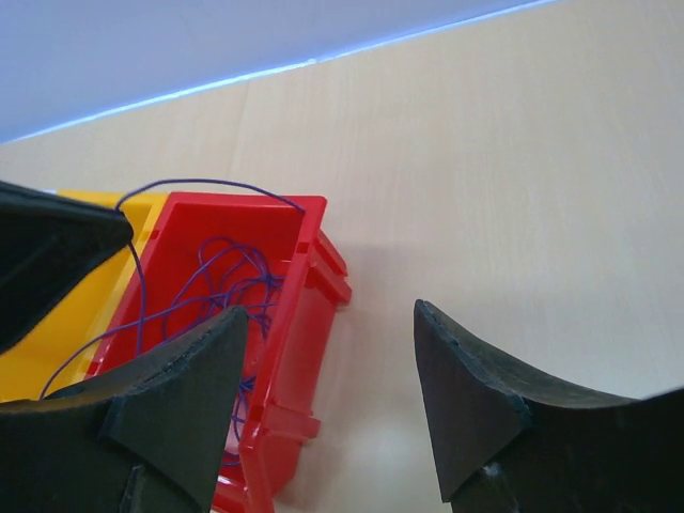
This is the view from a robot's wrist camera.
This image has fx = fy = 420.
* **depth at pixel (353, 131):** 0.370 meters
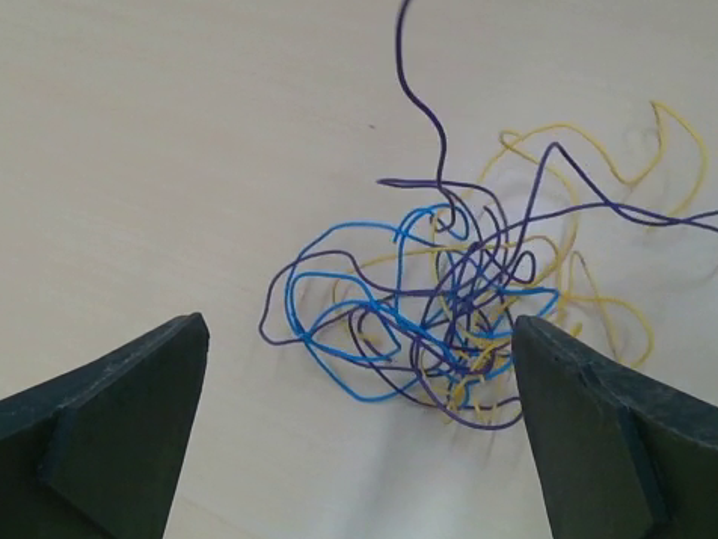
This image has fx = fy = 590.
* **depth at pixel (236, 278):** 0.353 meters
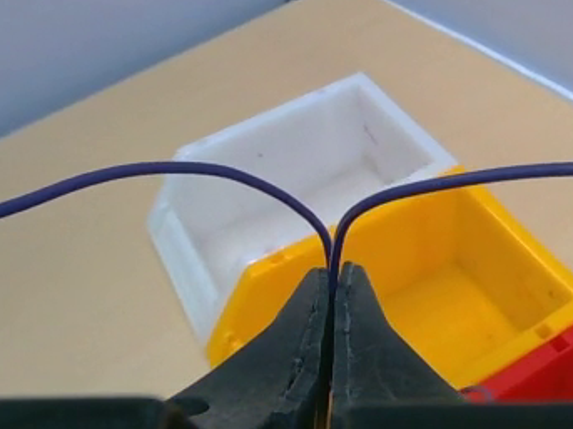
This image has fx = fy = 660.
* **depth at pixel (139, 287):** 0.476 meters
